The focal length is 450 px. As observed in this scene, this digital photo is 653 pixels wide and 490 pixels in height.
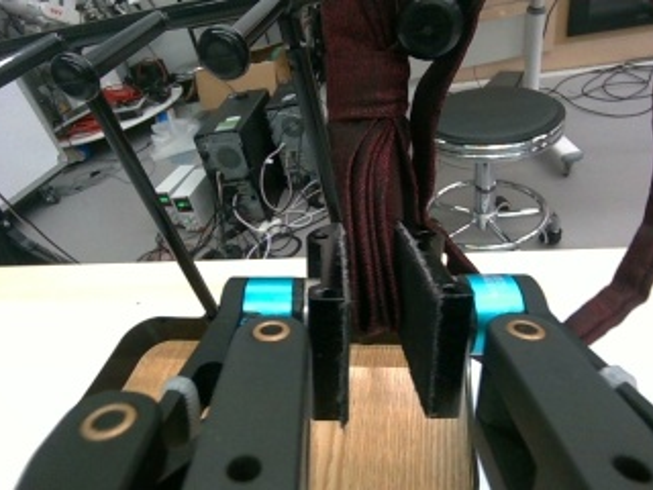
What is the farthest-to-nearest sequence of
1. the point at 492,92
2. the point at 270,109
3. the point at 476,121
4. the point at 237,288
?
the point at 270,109, the point at 492,92, the point at 476,121, the point at 237,288

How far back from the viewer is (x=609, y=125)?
1.648m

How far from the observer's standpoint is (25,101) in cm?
203.1

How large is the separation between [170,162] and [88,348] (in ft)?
6.705

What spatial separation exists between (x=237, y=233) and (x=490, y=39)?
1181 millimetres

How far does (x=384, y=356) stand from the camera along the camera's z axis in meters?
0.241

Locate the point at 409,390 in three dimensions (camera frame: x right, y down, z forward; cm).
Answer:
(4.1, 7.3, 22.2)

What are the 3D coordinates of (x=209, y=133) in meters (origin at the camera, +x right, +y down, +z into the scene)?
(-0.382, -0.361, 1.438)

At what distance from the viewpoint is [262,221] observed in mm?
1605

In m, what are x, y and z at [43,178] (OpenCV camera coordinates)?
(-1.371, -0.321, 2.129)

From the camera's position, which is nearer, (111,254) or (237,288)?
(237,288)

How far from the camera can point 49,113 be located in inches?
93.10

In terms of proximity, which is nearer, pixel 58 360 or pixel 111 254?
pixel 58 360

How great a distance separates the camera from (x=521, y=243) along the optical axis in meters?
1.210

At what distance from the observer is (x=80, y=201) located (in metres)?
2.100

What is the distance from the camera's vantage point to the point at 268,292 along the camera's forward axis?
8.7 centimetres

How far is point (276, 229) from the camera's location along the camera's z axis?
1540 millimetres

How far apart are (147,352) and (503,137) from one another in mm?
811

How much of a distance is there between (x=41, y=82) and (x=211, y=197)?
1621 millimetres

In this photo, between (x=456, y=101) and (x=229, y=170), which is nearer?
(x=456, y=101)

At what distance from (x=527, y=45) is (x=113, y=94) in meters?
2.107

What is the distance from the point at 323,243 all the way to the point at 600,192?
151.6cm

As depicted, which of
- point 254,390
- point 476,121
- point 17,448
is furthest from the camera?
point 476,121
